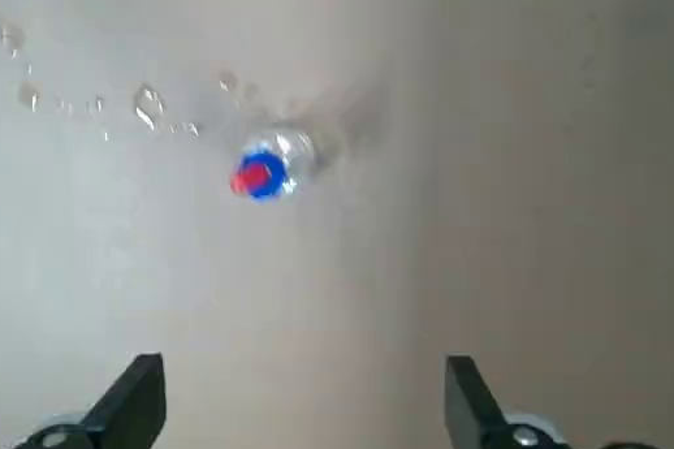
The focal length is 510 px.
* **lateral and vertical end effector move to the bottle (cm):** left by 3, up by 5
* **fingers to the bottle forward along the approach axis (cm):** 23
